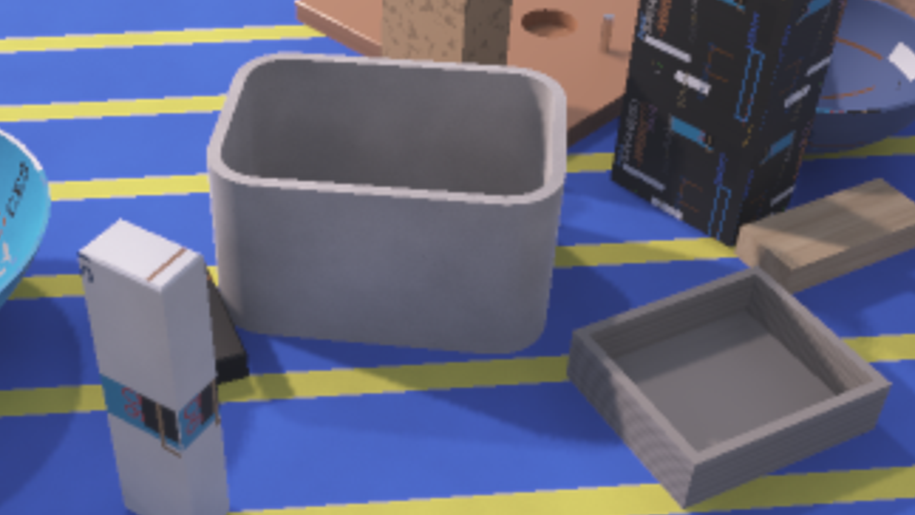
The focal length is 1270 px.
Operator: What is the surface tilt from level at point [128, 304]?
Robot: 90°
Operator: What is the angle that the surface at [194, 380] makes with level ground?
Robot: 90°
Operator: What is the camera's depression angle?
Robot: 40°
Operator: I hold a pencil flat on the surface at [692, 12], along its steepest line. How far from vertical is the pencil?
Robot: 0°
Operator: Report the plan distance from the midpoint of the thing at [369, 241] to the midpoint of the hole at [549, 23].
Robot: 7 inches
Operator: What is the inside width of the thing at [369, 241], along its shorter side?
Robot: 3 inches
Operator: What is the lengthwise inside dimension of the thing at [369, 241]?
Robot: 4 inches
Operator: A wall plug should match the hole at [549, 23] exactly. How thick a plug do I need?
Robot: 1 inch
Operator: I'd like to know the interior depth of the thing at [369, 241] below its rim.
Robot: 2 inches
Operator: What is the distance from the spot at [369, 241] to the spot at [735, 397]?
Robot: 5 inches
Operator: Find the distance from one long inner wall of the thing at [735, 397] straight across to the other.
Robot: 2 inches
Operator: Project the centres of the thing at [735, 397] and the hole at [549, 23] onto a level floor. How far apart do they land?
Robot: 9 inches
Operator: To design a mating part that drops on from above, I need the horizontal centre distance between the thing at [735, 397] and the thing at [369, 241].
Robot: 5 inches
